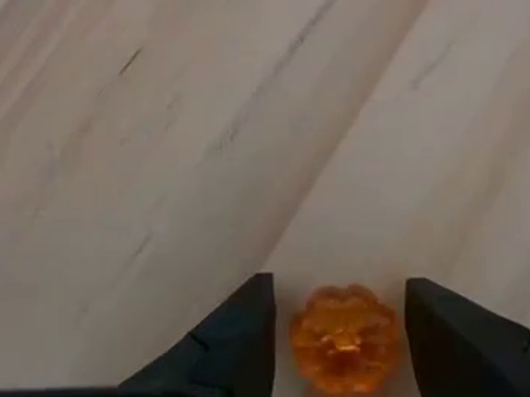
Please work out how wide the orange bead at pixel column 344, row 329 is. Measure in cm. 2.1cm.
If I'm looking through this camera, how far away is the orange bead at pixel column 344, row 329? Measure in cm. 9.2cm.
